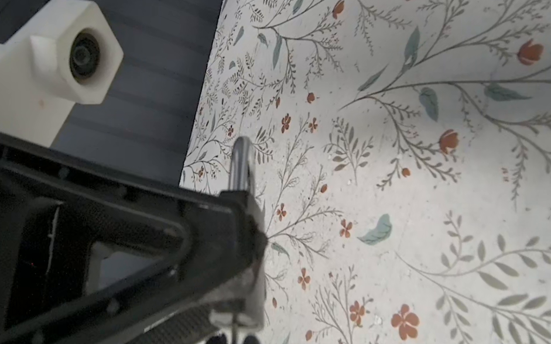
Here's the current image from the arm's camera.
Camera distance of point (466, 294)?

Roughly 20 cm.

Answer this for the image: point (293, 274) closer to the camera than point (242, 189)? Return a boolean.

False

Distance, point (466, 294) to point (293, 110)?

Roughly 21 cm.

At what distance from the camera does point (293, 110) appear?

Roughly 37 cm.

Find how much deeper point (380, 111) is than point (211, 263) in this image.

Roughly 18 cm.

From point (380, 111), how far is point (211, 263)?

Roughly 21 cm.

